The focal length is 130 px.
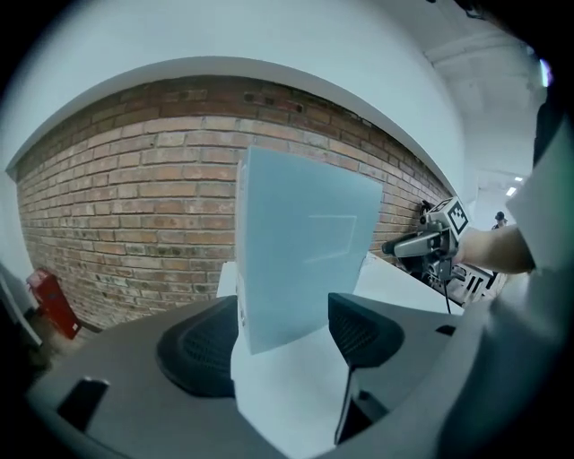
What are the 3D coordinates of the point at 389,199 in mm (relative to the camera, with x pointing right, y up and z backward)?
(653, 187, -686)

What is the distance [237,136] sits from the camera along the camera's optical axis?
40.2 cm

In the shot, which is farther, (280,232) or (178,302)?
(178,302)

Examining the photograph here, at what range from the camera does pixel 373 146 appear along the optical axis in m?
0.557

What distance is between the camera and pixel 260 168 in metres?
0.120

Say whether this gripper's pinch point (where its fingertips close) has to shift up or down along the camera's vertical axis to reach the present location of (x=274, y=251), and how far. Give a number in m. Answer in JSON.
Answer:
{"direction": "up", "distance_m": 0.029}

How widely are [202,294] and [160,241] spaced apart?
0.290 m

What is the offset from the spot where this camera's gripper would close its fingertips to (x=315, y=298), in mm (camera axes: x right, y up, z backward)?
(48, -63, -101)

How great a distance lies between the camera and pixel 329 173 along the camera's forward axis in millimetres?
152

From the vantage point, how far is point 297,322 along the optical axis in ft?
0.701

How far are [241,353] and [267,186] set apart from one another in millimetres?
287

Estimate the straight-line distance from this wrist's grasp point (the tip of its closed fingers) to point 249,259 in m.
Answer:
0.057

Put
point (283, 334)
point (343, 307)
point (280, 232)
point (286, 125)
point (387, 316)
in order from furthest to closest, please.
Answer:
point (286, 125), point (283, 334), point (280, 232), point (343, 307), point (387, 316)

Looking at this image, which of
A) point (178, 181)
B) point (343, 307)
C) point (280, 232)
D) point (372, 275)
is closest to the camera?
point (343, 307)

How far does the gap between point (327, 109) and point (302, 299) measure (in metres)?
0.691

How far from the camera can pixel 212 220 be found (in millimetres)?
459

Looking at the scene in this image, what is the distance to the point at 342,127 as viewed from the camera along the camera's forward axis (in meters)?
0.488

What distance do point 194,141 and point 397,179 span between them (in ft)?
3.502

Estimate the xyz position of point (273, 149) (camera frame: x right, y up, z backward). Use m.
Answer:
(-0.029, 0.295, -0.449)

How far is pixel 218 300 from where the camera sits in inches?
2.79

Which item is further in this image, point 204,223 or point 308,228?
point 204,223

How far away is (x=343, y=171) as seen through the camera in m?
0.160

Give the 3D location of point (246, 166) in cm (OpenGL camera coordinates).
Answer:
(-3.3, 5.9, -11.6)

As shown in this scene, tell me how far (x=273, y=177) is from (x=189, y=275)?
1.880ft

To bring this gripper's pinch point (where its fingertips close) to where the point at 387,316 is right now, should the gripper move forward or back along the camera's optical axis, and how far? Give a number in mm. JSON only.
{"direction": "back", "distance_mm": 69}

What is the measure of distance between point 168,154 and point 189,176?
11.7 centimetres

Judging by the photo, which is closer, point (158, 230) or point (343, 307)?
point (343, 307)
